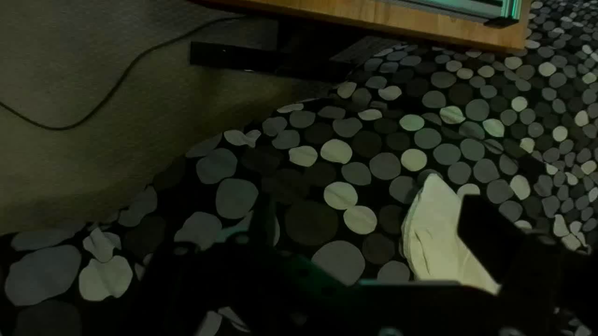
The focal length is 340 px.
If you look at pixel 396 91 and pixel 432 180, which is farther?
pixel 396 91

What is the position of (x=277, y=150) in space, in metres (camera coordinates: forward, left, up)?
(0.633, 0.043, 0.036)

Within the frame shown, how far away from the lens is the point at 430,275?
0.551 m

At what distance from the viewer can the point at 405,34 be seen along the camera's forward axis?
597 mm

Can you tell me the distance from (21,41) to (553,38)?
5.019 feet

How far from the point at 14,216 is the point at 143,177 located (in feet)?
1.453

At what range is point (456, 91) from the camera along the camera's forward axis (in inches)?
25.39

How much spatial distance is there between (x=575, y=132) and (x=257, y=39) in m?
1.052

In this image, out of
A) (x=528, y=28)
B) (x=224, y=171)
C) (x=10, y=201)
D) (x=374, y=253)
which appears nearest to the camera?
(x=374, y=253)

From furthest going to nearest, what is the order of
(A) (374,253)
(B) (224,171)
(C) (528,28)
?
(C) (528,28) → (B) (224,171) → (A) (374,253)

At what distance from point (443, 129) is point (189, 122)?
96.9cm

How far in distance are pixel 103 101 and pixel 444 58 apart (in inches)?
44.36

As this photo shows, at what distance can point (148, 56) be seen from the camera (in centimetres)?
124.1

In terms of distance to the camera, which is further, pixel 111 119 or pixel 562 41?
pixel 111 119

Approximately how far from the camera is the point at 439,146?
1.973ft

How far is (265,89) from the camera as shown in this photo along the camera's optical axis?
1351 millimetres

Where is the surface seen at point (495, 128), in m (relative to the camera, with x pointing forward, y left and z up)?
(0.618, -0.350, 0.075)

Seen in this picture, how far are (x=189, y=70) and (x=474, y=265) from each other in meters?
1.131

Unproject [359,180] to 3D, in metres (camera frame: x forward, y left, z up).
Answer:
(0.582, -0.098, -0.019)

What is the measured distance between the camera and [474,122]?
2.031ft

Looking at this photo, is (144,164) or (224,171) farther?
(144,164)

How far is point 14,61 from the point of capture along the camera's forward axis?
1.154m

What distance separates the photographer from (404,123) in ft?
2.060
